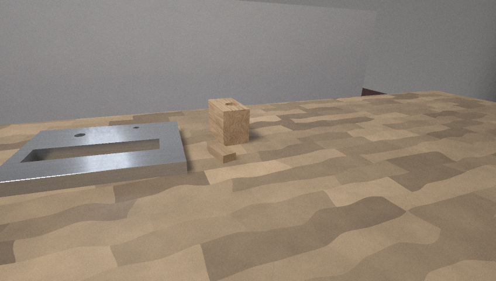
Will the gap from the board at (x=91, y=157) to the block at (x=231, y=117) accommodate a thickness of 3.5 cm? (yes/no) Yes
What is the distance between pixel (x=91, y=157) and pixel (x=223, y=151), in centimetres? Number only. 15.9
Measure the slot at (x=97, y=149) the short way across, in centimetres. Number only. 3.8
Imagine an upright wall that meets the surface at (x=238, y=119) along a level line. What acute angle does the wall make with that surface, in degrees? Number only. 0
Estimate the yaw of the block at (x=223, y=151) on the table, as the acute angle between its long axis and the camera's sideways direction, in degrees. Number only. 54
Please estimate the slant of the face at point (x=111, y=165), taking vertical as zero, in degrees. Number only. 90
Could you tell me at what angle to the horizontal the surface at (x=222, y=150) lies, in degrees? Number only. 1
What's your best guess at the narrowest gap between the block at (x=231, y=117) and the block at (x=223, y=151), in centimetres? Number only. 1.2
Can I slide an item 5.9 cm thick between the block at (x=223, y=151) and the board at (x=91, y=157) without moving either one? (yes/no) No
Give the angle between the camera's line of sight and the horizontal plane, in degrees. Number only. 22
